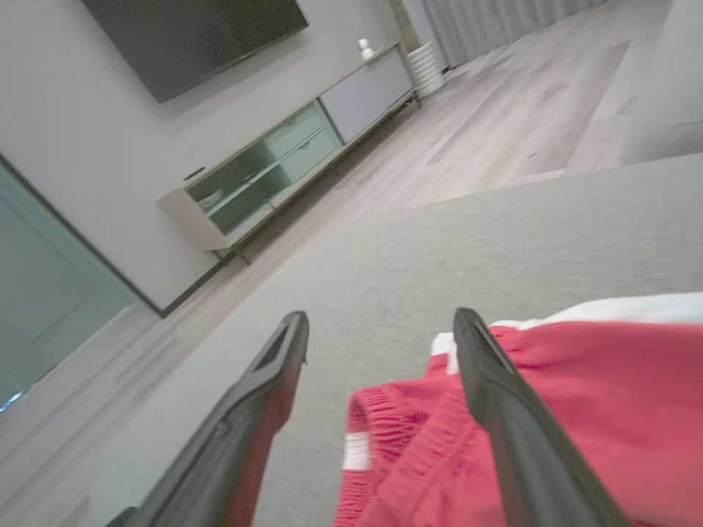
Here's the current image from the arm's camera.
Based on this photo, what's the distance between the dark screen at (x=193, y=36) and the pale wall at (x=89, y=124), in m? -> 0.70 m
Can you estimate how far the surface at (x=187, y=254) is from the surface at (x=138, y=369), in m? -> 0.69 m
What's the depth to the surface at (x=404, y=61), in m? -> 2.76 m
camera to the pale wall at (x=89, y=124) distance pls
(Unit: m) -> 1.82 m
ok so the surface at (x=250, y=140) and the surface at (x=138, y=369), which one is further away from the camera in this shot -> the surface at (x=250, y=140)
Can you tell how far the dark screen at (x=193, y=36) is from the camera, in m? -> 2.02 m
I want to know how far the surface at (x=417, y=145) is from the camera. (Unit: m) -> 2.11 m
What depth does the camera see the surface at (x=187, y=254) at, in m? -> 2.09 m
